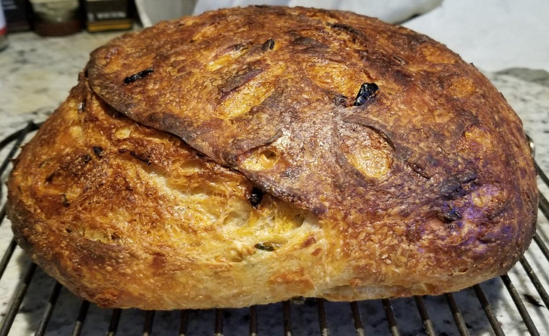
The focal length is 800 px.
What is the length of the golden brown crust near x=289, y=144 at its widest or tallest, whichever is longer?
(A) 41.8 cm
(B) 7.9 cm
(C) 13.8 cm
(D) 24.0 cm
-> D
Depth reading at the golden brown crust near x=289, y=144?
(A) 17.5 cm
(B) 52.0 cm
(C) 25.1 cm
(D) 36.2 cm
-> D
